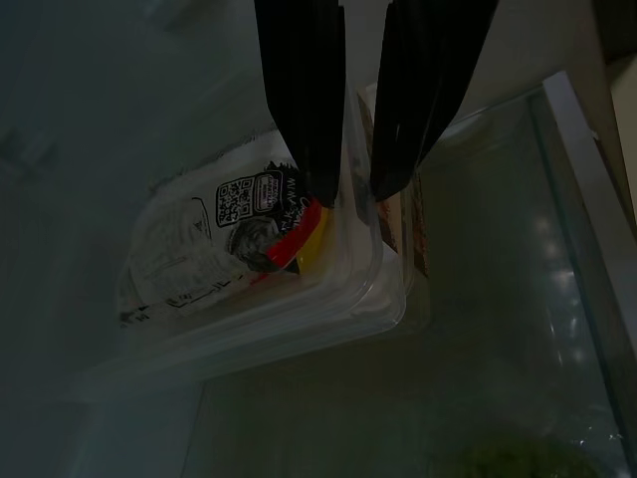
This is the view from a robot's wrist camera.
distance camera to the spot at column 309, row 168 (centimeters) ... 8
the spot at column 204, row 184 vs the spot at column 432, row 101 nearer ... spot at column 432, row 101
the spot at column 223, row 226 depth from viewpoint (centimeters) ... 15
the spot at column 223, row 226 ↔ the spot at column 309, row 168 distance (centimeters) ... 7
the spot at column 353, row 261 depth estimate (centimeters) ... 11
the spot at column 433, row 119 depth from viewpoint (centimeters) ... 7
